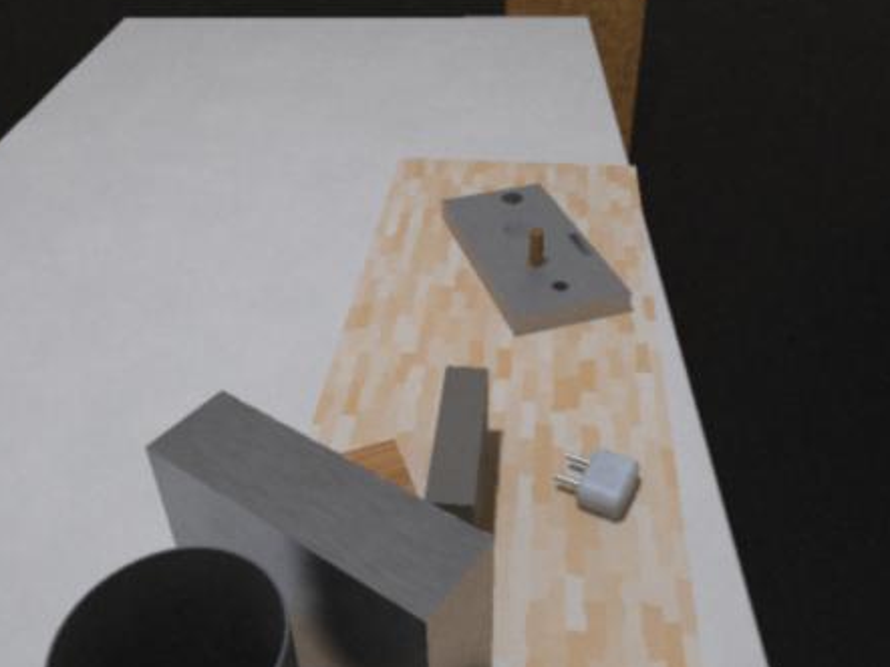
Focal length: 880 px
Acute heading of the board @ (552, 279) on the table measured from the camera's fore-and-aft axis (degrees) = 16
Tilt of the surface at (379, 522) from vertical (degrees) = 90
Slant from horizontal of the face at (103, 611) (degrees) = 90
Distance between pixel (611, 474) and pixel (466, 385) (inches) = 4
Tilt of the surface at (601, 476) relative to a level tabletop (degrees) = 2
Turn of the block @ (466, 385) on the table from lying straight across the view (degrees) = 84
